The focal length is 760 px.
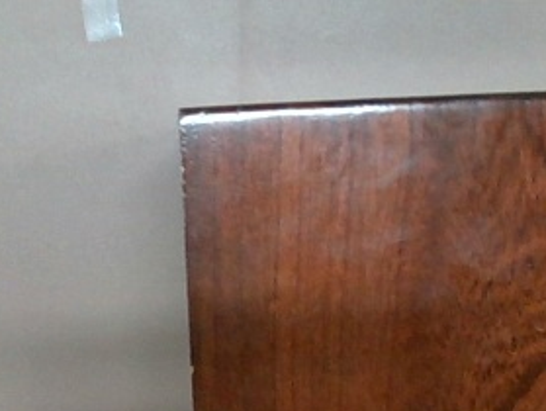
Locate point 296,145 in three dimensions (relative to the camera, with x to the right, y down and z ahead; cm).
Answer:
(0.9, -2.4, 32.7)

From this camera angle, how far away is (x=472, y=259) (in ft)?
1.104

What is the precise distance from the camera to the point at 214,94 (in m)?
0.530

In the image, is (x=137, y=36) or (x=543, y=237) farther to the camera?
(x=137, y=36)

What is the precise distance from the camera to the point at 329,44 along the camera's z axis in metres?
0.535

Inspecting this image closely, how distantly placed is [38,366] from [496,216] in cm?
34.6

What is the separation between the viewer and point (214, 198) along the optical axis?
325 millimetres

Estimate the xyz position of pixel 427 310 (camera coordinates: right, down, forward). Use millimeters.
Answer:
(66, 46, 336)

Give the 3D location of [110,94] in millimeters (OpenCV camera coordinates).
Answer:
(-112, -75, 524)

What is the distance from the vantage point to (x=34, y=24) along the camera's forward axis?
1.697 feet

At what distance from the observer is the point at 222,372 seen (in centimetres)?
33.0

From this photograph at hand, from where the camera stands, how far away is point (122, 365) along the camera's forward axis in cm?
53.4

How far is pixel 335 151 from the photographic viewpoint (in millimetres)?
329

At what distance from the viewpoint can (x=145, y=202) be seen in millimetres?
530

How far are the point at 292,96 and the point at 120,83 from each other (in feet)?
0.384

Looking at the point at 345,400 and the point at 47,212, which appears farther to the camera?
the point at 47,212

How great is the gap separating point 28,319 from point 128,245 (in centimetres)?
9.1

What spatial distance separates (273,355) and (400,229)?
7.6cm

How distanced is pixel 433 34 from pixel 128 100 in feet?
0.682

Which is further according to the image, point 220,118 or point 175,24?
point 175,24

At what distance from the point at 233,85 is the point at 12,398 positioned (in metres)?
0.275
